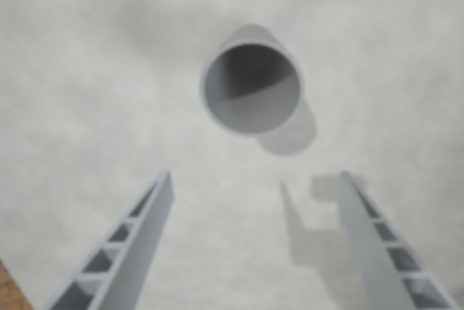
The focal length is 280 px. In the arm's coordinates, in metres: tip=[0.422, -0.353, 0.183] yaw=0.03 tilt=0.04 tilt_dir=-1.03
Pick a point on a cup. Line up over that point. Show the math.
Cup: at (251, 85)
Where the gripper would land: (253, 51)
Error right in the picture: about -0.003 m
Error up in the picture: about -0.023 m
Picture right, in the arm's axes = (cos(yaw), sin(yaw)) = (cos(0.03), sin(0.03)) = (1.000, 0.030)
Picture up, in the arm's axes = (-sin(yaw), cos(yaw)) = (-0.030, 1.000)
Move = error right * picture right + error up * picture up = -0.003 * (1.000, 0.030) + (-0.023) * (-0.030, 1.000) = (-0.002, -0.023) m
Goal = tip + move = (0.422, -0.353) + (-0.002, -0.023) = (0.420, -0.376) m
Length of the move = sqrt((-0.002)^2 + (-0.023)^2) = 0.023 m
Lined up before moving (within 0.02 m)? 0.023 >= 0.02, so no
